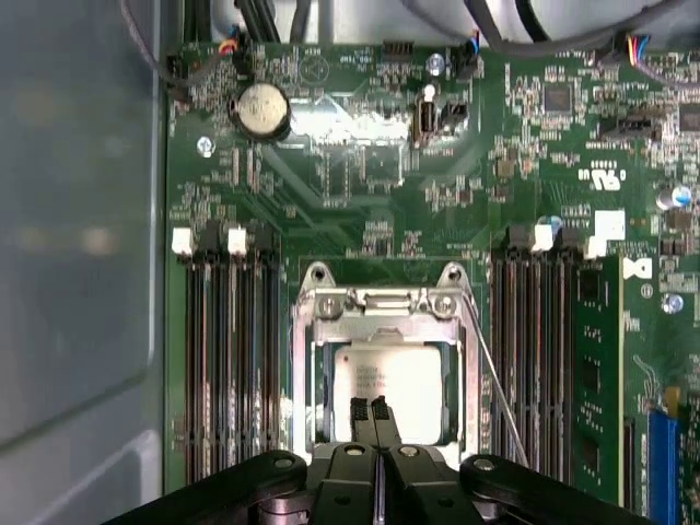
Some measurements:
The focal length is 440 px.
Between the claim that the thin metal lever is further left than the round silver coin battery @ (260, 108) and the claim that the round silver coin battery @ (260, 108) is further left than the thin metal lever, which is correct, the first claim or the second claim?
Answer:
the second claim
Suppose a toy car drives from the thin metal lever straight to the photo's right side. Does it have to cross the middle of the photo?
Answer:
no
Seen by the camera, which item is not farther right, the square socket or the round silver coin battery @ (260, 108)?
Answer:
the round silver coin battery
Scanning upward from the bottom edge of the image, which of the cpu or the round silver coin battery @ (260, 108) do you hit first?
Answer:
the cpu
Turn the image a quarter turn anticlockwise: which of the round silver coin battery @ (260, 108) or the cpu is then nearer the left-hand edge?
Answer:
the round silver coin battery
